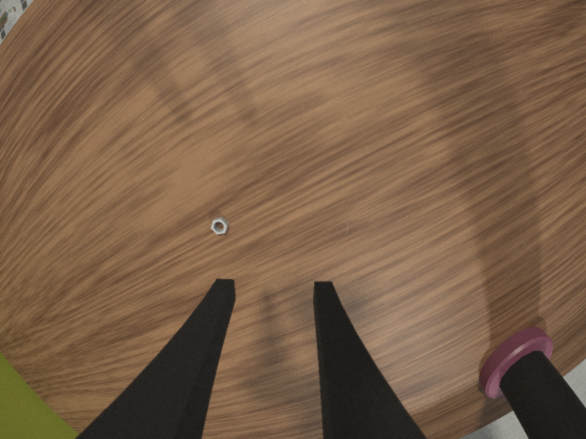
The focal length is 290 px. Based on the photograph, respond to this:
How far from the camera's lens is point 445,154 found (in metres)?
0.17

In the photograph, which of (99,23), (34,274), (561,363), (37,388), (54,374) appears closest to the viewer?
(99,23)

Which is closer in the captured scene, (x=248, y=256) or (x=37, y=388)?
(x=248, y=256)

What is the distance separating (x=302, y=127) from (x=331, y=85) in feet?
0.10

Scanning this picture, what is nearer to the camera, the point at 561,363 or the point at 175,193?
the point at 175,193

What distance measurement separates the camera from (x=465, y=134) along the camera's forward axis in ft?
0.53

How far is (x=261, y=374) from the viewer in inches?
9.11

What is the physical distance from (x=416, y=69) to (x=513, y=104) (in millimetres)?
79

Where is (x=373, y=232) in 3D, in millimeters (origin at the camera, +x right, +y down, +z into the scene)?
(52, 9, 186)

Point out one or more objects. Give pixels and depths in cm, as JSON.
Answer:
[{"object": "nut", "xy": [218, 230], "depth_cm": 18.6}]

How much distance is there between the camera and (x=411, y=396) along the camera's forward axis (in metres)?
0.24

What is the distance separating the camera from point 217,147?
0.565 feet

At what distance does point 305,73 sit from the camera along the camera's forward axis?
15.6cm

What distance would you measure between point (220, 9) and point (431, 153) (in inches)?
6.29

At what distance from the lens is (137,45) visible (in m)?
0.15

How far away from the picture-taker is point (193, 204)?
0.604ft

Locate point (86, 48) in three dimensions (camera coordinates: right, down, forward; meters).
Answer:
(-0.149, -0.124, 0.149)

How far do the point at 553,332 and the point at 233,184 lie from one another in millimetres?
358
